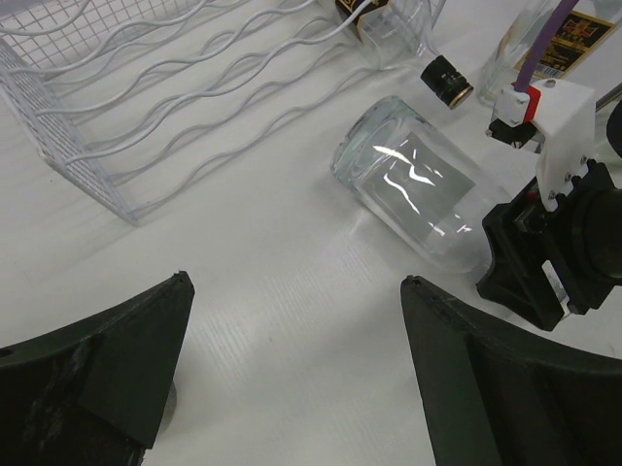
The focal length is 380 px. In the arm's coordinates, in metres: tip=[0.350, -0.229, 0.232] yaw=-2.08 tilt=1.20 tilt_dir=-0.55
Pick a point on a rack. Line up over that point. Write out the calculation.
Rack: at (93, 43)
Spot straight below the gripper: (287, 330)
Error right in the picture ≈ -0.217 m
Error up in the picture ≈ 0.303 m
Picture right, in the arm's axes = (cos(yaw), sin(yaw)) = (cos(-2.08), sin(-2.08)) = (-0.487, -0.873)
Picture up, in the arm's axes = (-sin(yaw), cos(yaw)) = (0.873, -0.487)
Move = error right * picture right + error up * picture up = -0.217 * (-0.487, -0.873) + 0.303 * (0.873, -0.487) = (0.370, 0.042) m
Goal = tip + move = (0.350, -0.229) + (0.370, 0.042) = (0.720, -0.187) m
Length of the move = sqrt(0.370^2 + 0.042^2) = 0.372 m
Already lined up (within 0.02 m)? 0.372 >= 0.02, so no
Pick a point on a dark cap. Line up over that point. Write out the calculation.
Dark cap: at (445, 82)
Spot straight below the gripper: (287, 330)
Error right in the picture ≈ 0.149 m
Error up in the picture ≈ 0.230 m
Picture right, in the arm's axes = (cos(yaw), sin(yaw)) = (cos(-2.08), sin(-2.08)) = (-0.487, -0.873)
Picture up, in the arm's axes = (-sin(yaw), cos(yaw)) = (0.873, -0.487)
Move = error right * picture right + error up * picture up = 0.149 * (-0.487, -0.873) + 0.230 * (0.873, -0.487) = (0.128, -0.242) m
Goal = tip + move = (0.350, -0.229) + (0.128, -0.242) = (0.478, -0.471) m
Length of the move = sqrt(0.128^2 + (-0.242)^2) = 0.274 m
Already lined up (within 0.02 m)? 0.274 >= 0.02, so no
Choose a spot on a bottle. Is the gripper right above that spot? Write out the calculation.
Bottle: at (437, 194)
Spot straight below the gripper: (287, 330)
Error right in the picture ≈ 0.121 m
Error up in the picture ≈ 0.102 m
Picture right, in the arm's axes = (cos(yaw), sin(yaw)) = (cos(-2.08), sin(-2.08)) = (-0.487, -0.873)
Picture up, in the arm's axes = (-sin(yaw), cos(yaw)) = (0.873, -0.487)
Move = error right * picture right + error up * picture up = 0.121 * (-0.487, -0.873) + 0.102 * (0.873, -0.487) = (0.030, -0.155) m
Goal = tip + move = (0.350, -0.229) + (0.030, -0.155) = (0.380, -0.384) m
Length of the move = sqrt(0.030^2 + (-0.155)^2) = 0.158 m
Lined up (within 0.02 m)? 0.158 >= 0.02, so no
